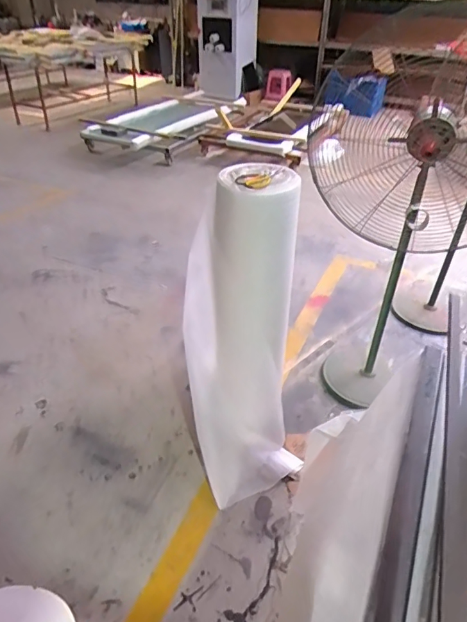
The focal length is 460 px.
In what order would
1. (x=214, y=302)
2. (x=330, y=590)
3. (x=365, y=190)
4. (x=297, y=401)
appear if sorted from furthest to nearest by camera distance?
(x=297, y=401) > (x=214, y=302) > (x=365, y=190) > (x=330, y=590)

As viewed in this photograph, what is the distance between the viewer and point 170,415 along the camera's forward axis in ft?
6.786

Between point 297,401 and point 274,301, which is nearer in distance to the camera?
point 274,301

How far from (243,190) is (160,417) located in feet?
3.678

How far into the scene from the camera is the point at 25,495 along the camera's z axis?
172.4cm

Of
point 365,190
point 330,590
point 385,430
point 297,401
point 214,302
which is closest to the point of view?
point 330,590

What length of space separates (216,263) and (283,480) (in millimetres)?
876

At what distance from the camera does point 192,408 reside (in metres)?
2.088

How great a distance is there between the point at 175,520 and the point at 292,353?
1368mm

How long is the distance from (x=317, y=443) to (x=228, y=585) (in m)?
0.762

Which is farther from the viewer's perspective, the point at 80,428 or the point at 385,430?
the point at 80,428

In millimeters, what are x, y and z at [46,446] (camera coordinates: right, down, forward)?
(-767, 557, 1886)

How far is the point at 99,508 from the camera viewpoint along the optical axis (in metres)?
1.714

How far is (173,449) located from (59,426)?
1.694 ft

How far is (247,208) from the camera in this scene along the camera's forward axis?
148.5 cm

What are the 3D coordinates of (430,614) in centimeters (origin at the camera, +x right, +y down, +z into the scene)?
(24.9, 38.4, 58.1)

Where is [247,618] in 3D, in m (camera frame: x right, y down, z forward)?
(0.045, 0.956, 1.428)

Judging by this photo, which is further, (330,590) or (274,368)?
(274,368)

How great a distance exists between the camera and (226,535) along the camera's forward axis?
1.630 metres

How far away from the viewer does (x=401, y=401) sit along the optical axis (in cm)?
90.3

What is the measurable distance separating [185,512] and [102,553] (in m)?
0.315

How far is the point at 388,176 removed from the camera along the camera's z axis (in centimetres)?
160.9

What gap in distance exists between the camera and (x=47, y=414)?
2102mm
